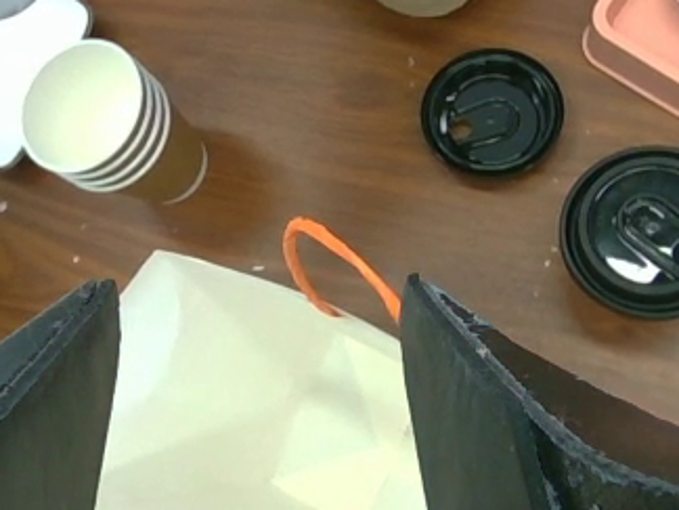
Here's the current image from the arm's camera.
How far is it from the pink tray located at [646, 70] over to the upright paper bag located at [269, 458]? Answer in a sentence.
I'd say 34.2 cm.
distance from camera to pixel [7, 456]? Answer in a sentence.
It's about 8.6 cm away.
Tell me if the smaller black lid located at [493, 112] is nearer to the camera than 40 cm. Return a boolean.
false
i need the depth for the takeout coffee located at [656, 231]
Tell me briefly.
Around 42.0 cm.
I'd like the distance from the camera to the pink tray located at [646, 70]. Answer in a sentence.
It's 51.3 cm away.
